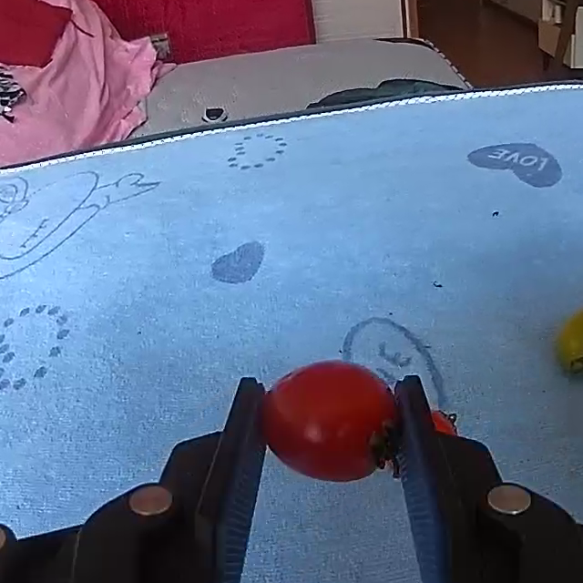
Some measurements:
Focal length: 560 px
Query: How far is the blue cloth @ (69,317) from me, looking through this camera, in millimetres?
Result: 291 millimeters
Query: I'm curious how wide the red tomato @ (327,420) is. (in millimetres)
Result: 26 millimeters
Query: Estimate, in the real 3D scene, the distance from the blue cloth @ (69,317) to the red tomato @ (327,420). (in millimetres)
Result: 235 millimeters
